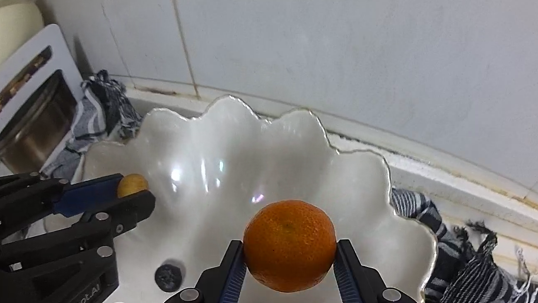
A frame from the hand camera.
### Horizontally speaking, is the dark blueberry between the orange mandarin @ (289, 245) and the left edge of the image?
yes

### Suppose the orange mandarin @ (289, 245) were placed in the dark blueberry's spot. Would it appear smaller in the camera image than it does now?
yes

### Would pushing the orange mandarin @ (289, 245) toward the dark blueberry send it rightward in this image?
no

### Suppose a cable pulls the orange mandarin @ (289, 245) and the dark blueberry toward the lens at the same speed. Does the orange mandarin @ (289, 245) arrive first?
yes

